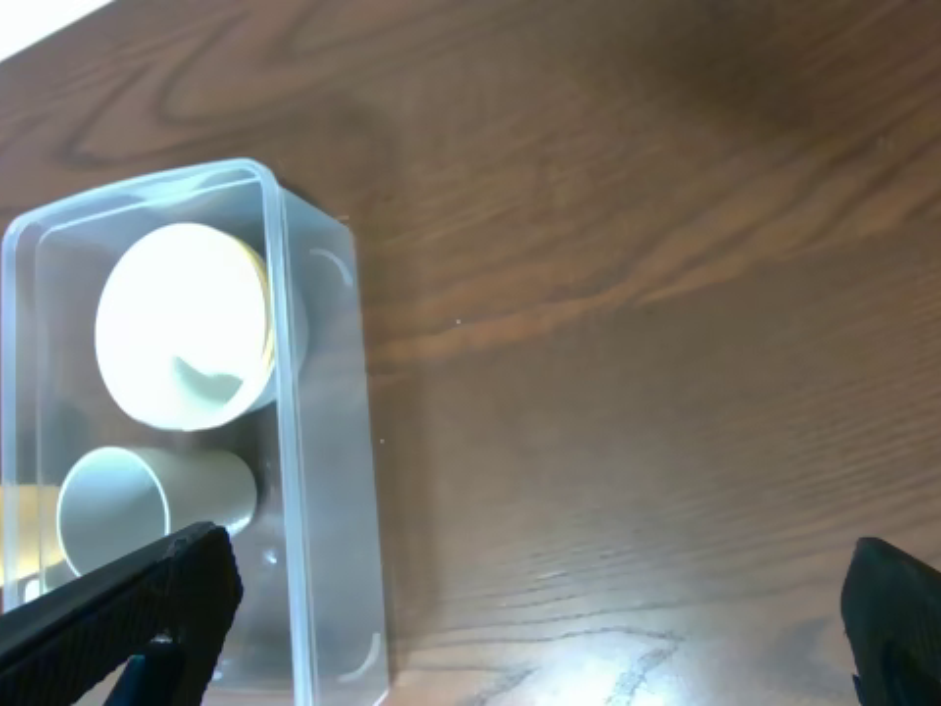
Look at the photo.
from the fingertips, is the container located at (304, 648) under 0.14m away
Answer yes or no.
no
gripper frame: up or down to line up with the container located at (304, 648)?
down
